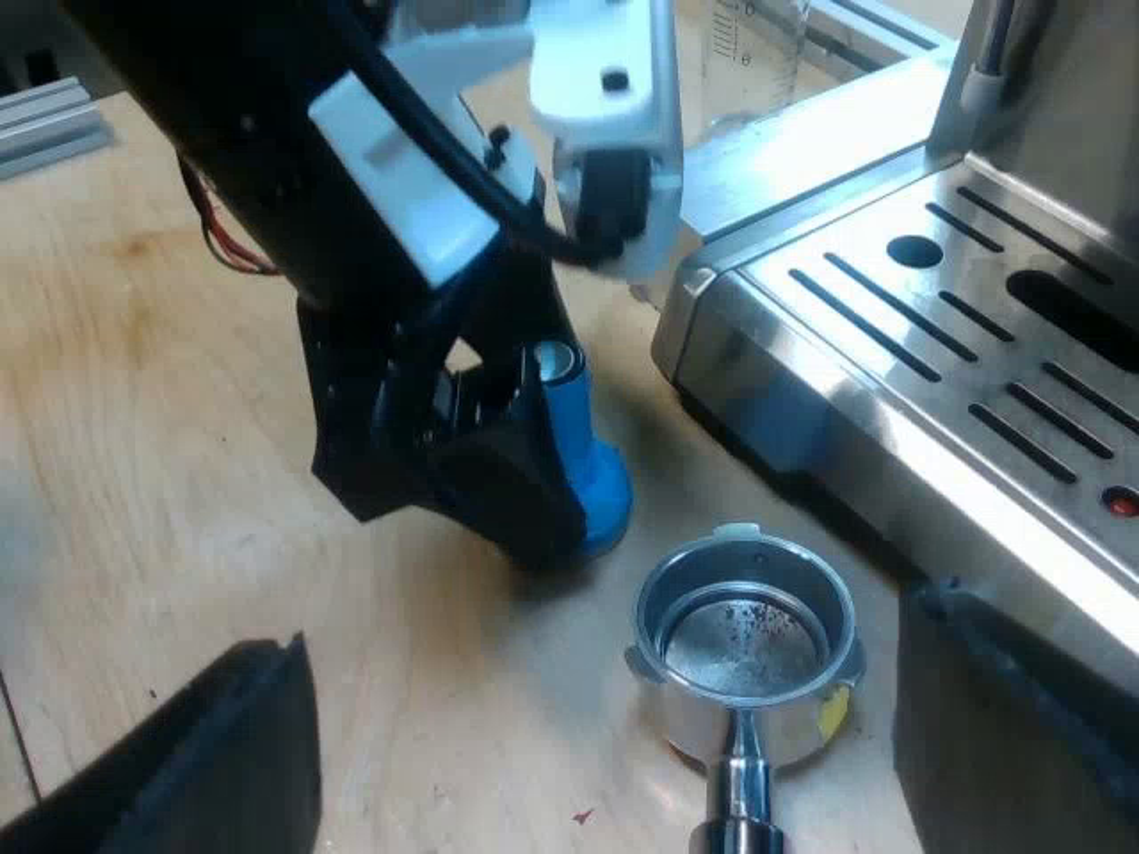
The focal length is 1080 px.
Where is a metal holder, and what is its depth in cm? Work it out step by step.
Location: (750, 659)
Opposite edges: (661, 719), (862, 653)
Size in the image = √((862 − 661)² + (719 − 653)²) = 212 px
True size ≈ 5.5 cm
Distance = focal length × true size ÷ size in the image = 1080 × 5.5 ÷ 212 = 28.0 cm
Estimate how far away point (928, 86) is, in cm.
45.5
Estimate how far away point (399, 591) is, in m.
0.351
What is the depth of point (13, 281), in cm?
47.3
